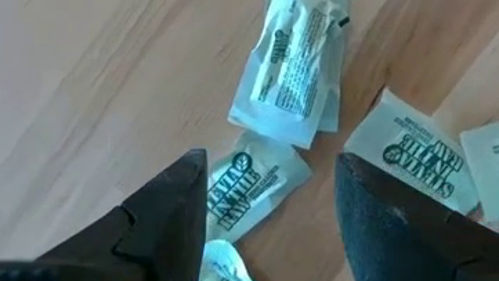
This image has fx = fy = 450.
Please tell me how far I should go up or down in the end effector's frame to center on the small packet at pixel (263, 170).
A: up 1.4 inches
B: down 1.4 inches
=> B: down 1.4 inches
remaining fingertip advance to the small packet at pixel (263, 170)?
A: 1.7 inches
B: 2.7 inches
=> B: 2.7 inches
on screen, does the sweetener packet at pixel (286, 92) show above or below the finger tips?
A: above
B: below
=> A: above
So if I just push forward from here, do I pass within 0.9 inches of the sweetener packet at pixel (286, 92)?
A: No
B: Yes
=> B: Yes
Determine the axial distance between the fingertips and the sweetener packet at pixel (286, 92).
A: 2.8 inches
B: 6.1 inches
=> A: 2.8 inches
